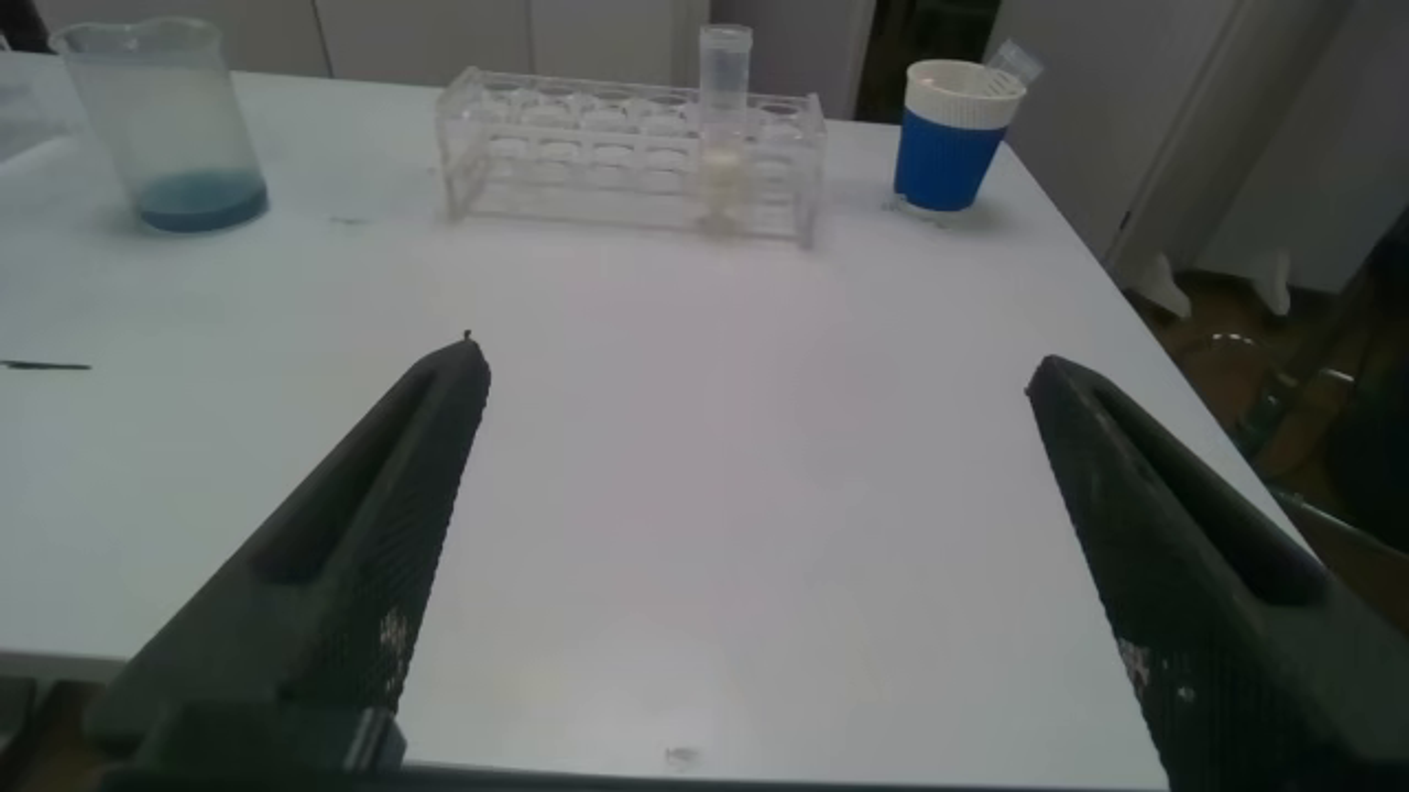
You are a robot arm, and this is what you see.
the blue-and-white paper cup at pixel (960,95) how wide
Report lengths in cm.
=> 6.5 centimeters.
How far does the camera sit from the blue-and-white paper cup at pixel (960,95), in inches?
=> 17.6 inches.
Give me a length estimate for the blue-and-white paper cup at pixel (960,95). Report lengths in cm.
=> 10.1 centimeters.
